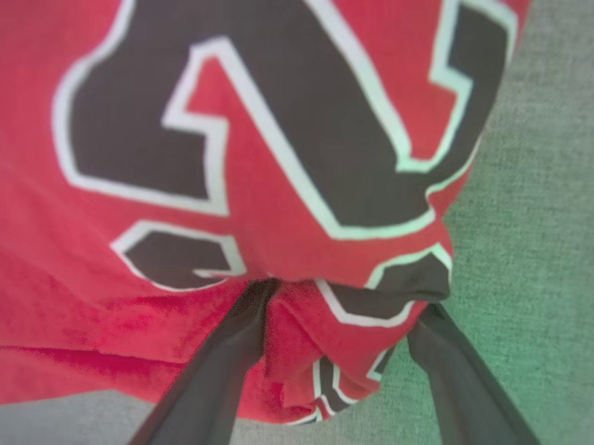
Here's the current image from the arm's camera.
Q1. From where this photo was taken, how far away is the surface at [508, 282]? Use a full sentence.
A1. The surface at [508, 282] appears at a camera distance of 7.7 centimetres.

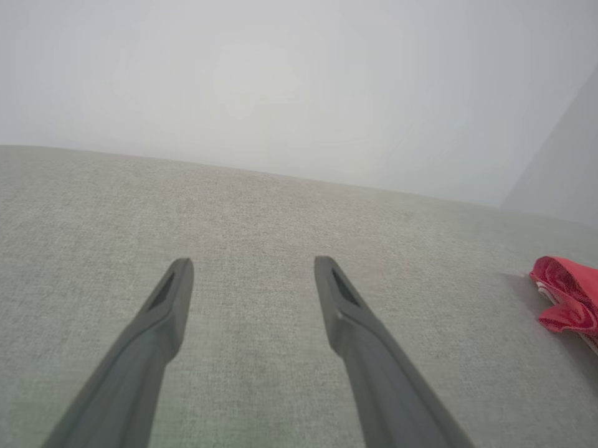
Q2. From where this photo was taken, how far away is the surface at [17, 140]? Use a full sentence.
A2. The surface at [17, 140] appears at a camera distance of 45.2 centimetres.

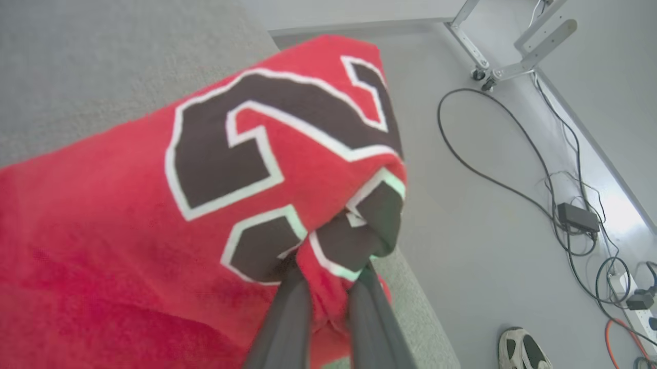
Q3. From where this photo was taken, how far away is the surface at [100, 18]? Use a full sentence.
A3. The surface at [100, 18] appears at a camera distance of 20.1 centimetres.

